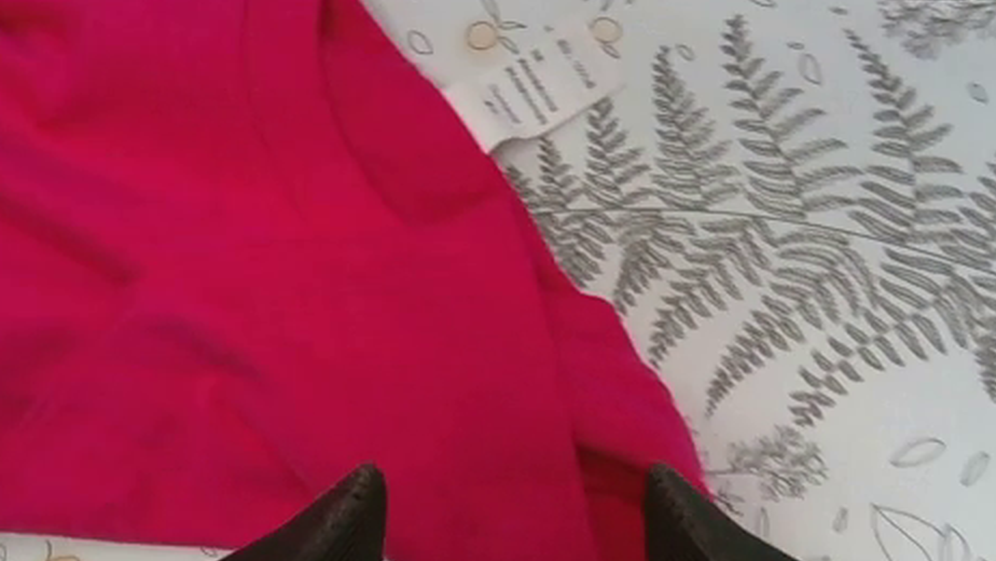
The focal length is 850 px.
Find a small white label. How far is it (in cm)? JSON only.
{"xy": [565, 74], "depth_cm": 22.5}
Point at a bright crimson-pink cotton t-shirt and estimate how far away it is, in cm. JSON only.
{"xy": [177, 257], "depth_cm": 20.5}
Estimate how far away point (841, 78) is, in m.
0.211
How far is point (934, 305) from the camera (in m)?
0.205
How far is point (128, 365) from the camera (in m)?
0.215
